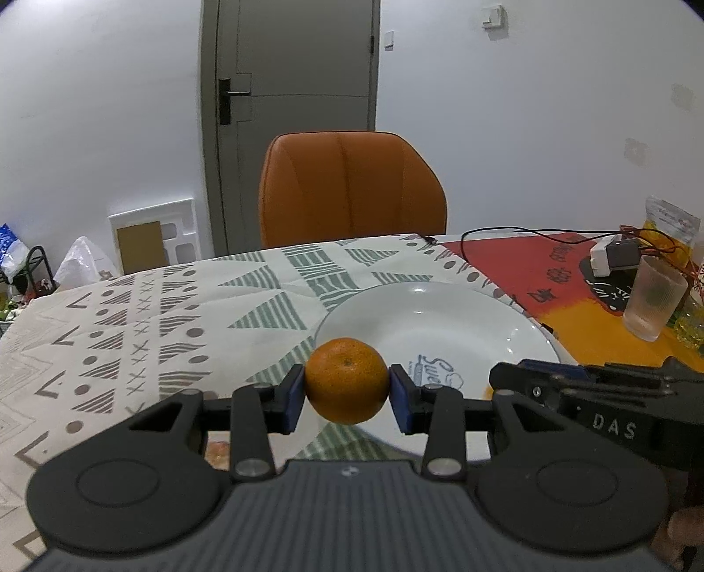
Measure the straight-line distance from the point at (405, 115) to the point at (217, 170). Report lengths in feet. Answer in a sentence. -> It comes to 3.1 feet.
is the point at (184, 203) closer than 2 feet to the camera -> nope
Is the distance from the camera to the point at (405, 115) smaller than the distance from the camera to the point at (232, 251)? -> yep
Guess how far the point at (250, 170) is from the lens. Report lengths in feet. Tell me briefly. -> Depth: 4.9 feet.
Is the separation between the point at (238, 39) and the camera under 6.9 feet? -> yep
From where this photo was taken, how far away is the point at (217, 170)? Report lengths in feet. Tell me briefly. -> Maybe 4.7 feet.
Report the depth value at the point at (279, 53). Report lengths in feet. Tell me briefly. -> Approximately 4.1 feet.
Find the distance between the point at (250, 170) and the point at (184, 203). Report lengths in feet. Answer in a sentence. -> It comes to 1.2 feet.
